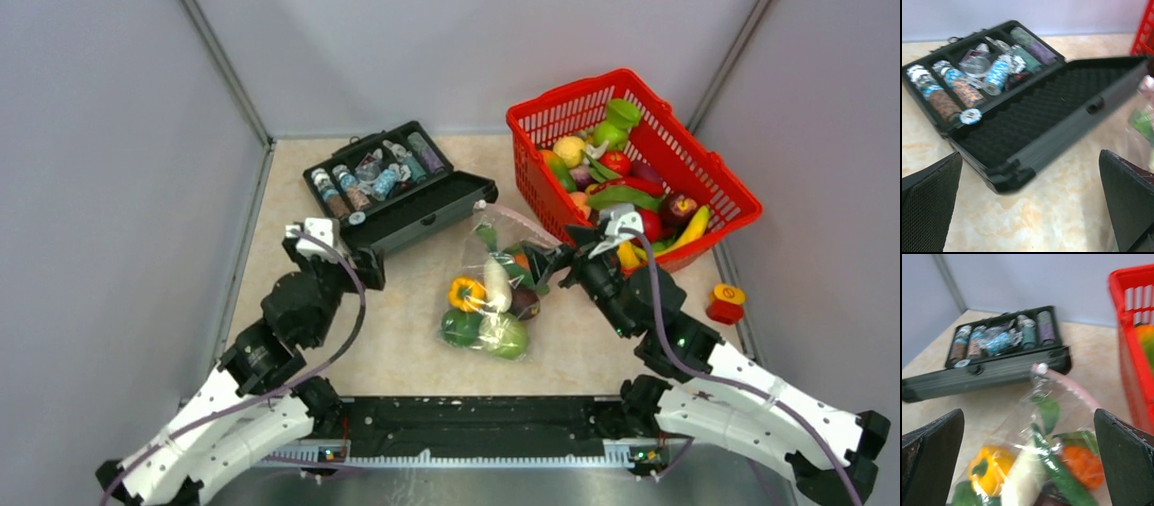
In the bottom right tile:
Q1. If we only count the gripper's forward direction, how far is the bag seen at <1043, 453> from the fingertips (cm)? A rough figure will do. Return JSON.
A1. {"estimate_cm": 6}

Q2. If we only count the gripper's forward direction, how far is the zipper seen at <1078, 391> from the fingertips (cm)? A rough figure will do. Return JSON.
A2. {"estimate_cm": 14}

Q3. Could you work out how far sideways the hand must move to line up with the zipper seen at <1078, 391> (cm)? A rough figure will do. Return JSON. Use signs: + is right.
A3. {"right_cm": 7}

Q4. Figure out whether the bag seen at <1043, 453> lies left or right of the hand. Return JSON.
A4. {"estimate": "right"}

